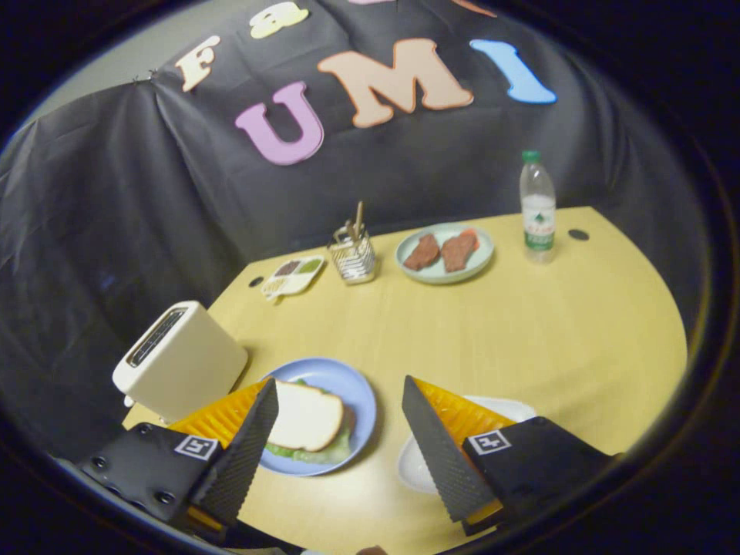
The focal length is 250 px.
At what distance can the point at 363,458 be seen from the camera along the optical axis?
0.22 m

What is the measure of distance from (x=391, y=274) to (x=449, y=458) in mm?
473

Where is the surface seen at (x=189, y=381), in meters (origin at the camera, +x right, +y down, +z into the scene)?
(-0.276, 0.184, 0.286)

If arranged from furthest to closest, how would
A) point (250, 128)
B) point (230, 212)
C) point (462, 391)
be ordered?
1. point (230, 212)
2. point (250, 128)
3. point (462, 391)

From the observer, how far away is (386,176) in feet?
2.27

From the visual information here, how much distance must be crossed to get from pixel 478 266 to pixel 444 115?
491 millimetres

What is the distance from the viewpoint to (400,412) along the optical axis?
269 millimetres

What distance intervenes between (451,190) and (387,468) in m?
0.74

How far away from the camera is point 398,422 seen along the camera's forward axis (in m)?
0.26

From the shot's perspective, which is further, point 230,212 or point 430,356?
point 230,212

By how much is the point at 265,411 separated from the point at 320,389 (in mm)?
212

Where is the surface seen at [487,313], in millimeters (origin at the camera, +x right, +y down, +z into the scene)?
(183, 61, 359)

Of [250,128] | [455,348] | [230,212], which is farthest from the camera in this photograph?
[230,212]

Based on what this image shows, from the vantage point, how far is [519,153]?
53.0cm

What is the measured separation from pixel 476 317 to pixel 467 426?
0.987ft

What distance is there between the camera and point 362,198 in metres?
0.76

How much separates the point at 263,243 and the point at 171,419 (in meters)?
0.83

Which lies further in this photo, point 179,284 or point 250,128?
point 179,284

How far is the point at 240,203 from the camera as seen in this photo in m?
0.85

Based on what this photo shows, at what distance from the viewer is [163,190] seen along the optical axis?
694 millimetres

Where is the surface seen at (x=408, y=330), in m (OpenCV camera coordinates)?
(0.061, 0.095, 0.389)

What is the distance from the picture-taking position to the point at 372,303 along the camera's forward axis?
47.4 centimetres
